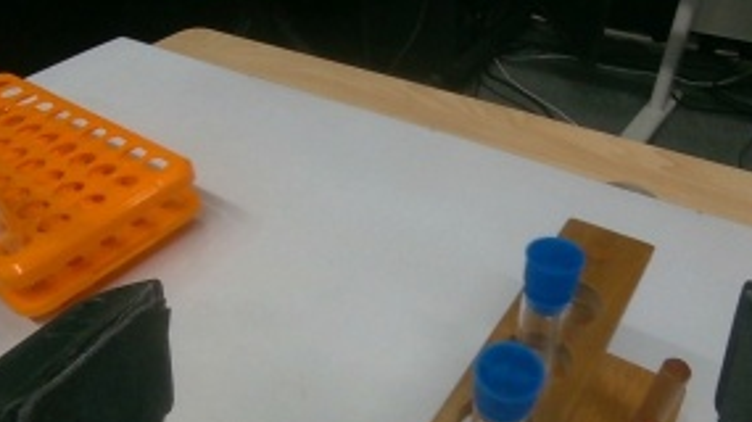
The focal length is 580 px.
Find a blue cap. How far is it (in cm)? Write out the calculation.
Pixel: (507, 365)
Edge pixels: (476, 383), (542, 383)
Span in pixels = 542 - 476 = 66 px
Physical span ≈ 1.5 cm
Depth = focal length * physical span / span in pixels = 580 * 1.5 / 66 = 13.2 cm
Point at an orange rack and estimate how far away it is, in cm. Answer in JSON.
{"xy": [96, 191], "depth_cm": 33.2}
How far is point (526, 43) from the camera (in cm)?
204.9
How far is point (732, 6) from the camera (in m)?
1.40
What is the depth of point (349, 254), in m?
0.35
